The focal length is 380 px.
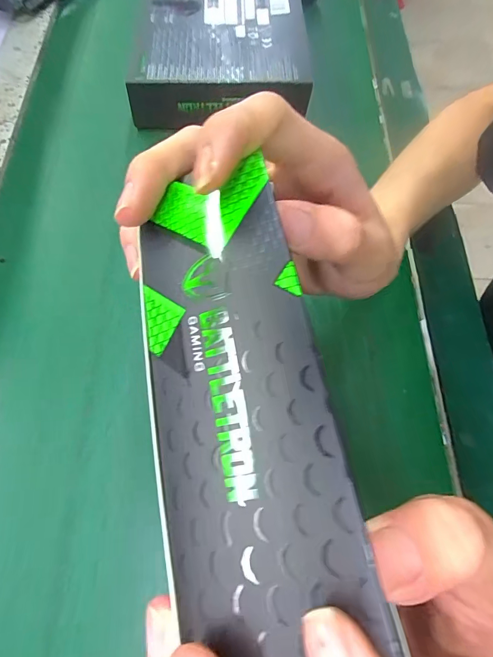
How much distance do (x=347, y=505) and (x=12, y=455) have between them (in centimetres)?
27.9

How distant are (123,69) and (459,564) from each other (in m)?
0.71

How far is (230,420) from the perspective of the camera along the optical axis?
0.10 m

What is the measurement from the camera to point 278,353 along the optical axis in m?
0.10

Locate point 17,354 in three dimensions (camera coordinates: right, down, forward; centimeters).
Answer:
(-19.6, 2.2, 30.6)

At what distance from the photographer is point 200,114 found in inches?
14.88

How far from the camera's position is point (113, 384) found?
297mm

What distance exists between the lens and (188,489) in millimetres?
105

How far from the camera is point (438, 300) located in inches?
13.83

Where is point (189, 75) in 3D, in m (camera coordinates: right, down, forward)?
(-0.057, -0.249, 0.357)

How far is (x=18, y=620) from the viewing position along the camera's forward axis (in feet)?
0.78

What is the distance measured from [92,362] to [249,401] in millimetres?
240

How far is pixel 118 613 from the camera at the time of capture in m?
0.24

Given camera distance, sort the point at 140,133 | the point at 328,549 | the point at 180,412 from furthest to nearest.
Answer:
the point at 140,133 > the point at 180,412 > the point at 328,549

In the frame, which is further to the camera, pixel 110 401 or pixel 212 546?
pixel 110 401

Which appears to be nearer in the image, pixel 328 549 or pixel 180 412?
pixel 328 549

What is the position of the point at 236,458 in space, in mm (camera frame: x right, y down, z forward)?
(-3, 34, 101)

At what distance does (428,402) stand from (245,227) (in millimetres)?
268

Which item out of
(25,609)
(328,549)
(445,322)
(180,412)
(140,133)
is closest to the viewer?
(328,549)

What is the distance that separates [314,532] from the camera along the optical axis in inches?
3.56

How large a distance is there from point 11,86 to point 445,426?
560 mm

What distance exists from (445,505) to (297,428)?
0.05 metres

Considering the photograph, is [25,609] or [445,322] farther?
[445,322]
